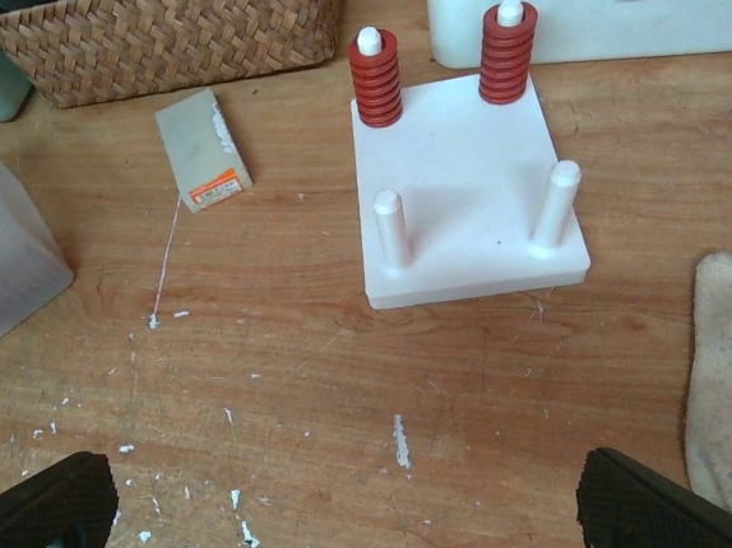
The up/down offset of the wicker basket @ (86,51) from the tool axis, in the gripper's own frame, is 0.076 metres up.
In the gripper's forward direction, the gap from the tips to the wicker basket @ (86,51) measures 0.344 metres.
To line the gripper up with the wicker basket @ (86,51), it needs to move 0.201 metres to the left.
